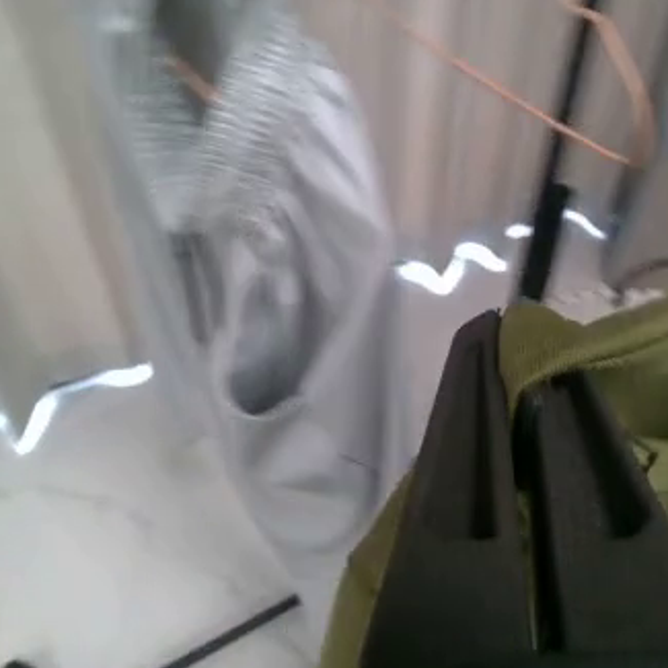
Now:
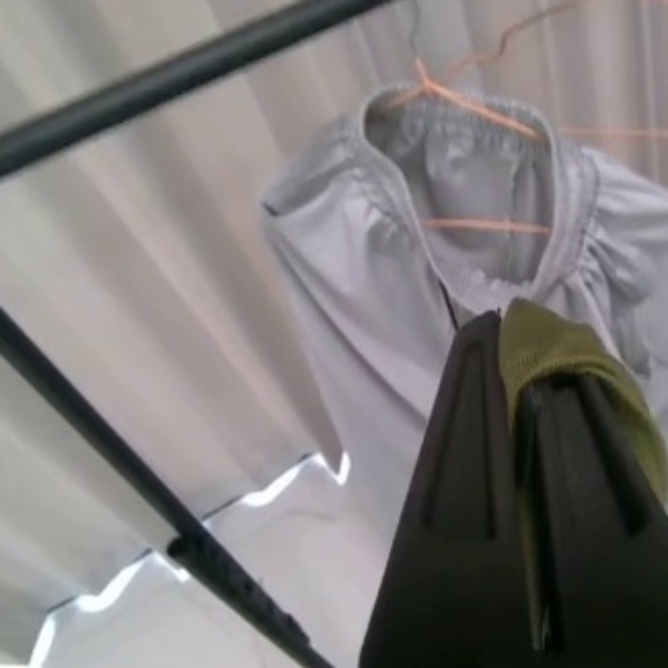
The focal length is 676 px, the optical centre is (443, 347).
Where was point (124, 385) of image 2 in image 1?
out of view
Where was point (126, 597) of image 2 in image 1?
out of view
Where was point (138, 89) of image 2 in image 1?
out of view
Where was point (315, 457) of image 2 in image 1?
out of view
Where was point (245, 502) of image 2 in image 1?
out of view
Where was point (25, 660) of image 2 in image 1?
out of view
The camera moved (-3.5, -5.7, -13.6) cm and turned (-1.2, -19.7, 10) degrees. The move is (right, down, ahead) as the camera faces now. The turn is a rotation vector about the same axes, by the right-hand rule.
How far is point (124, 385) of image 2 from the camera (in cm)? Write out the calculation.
Match in image 1: out of view, so can't triangulate
Depth by eye ≈ 129.9 cm
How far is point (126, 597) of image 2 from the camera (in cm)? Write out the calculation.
Match in image 1: out of view, so can't triangulate
Depth by eye ≈ 153.7 cm
